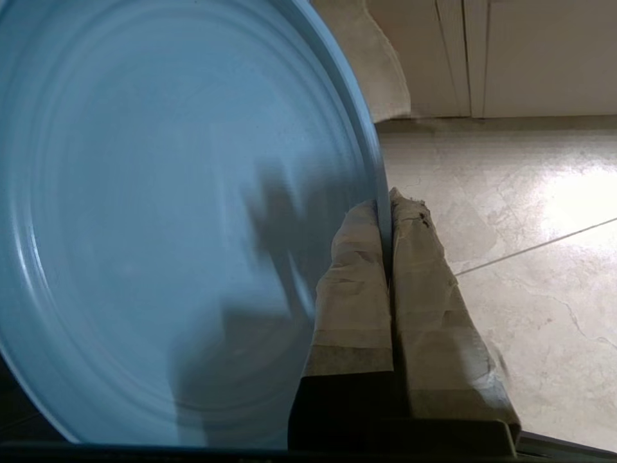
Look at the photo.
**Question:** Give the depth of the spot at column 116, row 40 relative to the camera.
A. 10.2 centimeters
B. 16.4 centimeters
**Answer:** B.

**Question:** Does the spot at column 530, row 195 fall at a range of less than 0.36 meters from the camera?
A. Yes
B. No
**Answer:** B.

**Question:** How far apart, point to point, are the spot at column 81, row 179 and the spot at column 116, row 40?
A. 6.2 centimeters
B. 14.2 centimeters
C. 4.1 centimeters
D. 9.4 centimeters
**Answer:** A.

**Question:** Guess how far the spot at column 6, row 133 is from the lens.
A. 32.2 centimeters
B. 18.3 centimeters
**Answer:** B.

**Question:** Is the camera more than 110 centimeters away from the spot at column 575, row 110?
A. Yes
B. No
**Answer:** B.

